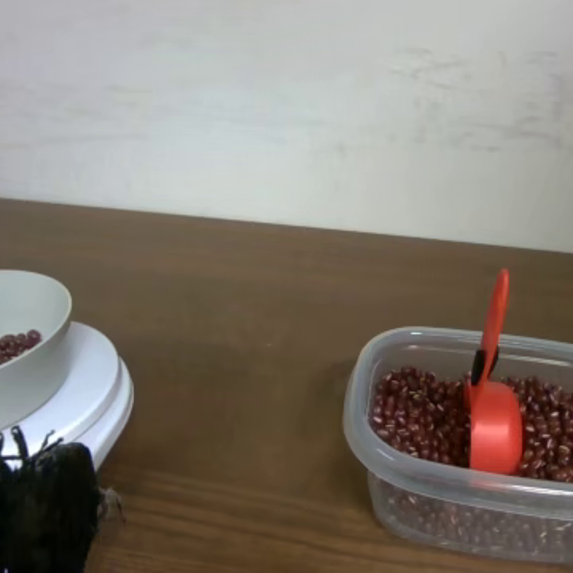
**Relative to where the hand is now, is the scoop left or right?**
Right for the scoop.

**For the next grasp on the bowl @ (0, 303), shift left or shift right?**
The bowl @ (0, 303)? left.

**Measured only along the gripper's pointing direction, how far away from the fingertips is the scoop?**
About 141 mm along the axis.

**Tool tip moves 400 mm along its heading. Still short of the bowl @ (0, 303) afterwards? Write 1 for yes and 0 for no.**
0

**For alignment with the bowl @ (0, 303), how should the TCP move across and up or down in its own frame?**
Go 227 mm to the left and 76 mm down.

